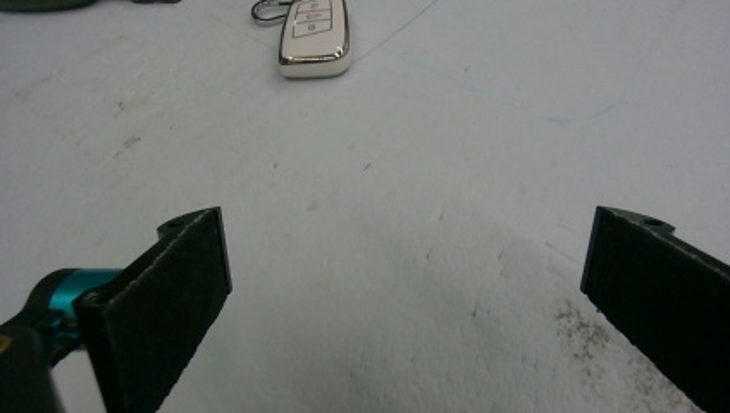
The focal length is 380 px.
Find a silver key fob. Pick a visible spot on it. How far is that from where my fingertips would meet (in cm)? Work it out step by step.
Where the fingertips would meet: pixel (394, 227), depth ≈ 11.2 cm
Silver key fob: pixel (314, 38), depth ≈ 20.9 cm
Ahead = object depth - fingertip depth = 20.9 - 11.2 = 9.7 cm
Right of the fingertips ≈ -3.7 cm
Down from the fingertips ≈ -10.0 cm
Straight-line distance = √(ahead² + right² + down²) = √(9.7² + (-3.7)² + (-10.0)²) = 14.4 cm
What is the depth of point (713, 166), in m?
0.166
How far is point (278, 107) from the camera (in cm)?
20.3
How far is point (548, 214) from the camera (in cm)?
15.9
